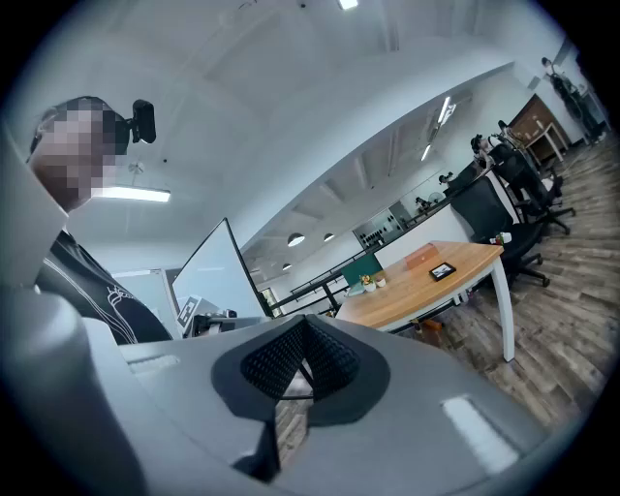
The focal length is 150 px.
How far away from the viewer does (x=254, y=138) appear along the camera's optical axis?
2143 mm

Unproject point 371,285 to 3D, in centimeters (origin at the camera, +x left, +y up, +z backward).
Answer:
(-47.1, -30.3, -100.6)

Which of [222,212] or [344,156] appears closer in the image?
[344,156]

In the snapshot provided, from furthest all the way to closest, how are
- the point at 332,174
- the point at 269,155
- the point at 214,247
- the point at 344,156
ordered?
1. the point at 269,155
2. the point at 332,174
3. the point at 344,156
4. the point at 214,247

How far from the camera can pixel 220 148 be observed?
6.609 feet

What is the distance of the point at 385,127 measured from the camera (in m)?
1.372

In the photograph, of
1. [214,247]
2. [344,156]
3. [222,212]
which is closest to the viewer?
[214,247]

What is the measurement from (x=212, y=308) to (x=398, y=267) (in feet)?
4.394

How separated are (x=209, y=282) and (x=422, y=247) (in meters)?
1.649

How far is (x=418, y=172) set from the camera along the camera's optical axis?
16.326 feet

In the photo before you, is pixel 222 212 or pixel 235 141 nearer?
pixel 235 141

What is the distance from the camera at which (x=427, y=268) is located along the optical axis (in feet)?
2.448

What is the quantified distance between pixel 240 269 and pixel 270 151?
2168 mm

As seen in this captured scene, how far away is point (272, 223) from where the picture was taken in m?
2.265

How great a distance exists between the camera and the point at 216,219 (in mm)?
2857

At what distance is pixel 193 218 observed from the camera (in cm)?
290.7

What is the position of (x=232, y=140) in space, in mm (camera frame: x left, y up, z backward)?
(1276, 1747, -2007)

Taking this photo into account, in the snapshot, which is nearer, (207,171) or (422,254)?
(422,254)

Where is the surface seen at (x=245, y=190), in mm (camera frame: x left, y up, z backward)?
(1111, 967, -2421)

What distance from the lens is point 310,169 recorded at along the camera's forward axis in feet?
6.057

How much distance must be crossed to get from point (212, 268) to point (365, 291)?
3.927 feet

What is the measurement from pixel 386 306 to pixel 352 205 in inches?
244.43

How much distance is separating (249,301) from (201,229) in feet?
10.816
